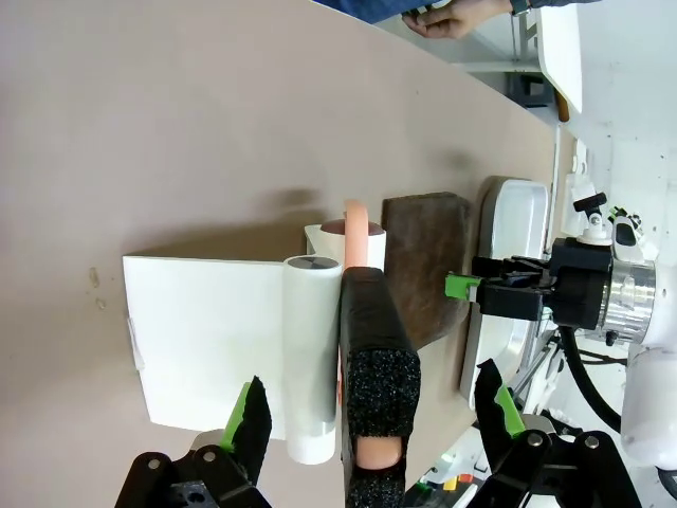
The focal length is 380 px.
> From this vantage point, how far off is the point at x=204, y=206, in inches? A rough figure will do. Just the number.
8
> Compare the point at x=39, y=269 with the point at x=219, y=374: which one is closer to the camera?
point at x=39, y=269
> What's the range from the camera to the point at x=179, y=428, in inches? A rough figure will do. Just the number.
9
> what depth is the point at x=121, y=163 at
[inches] A rough figure will do. Just the number.
7
> what is distance of the point at x=656, y=354 to the camera
[inches] A rough figure will do. Just the number.
11
> how far away is the point at x=179, y=428 from the point at x=219, y=374
[inches] A rough figure will do. Just the number.
3
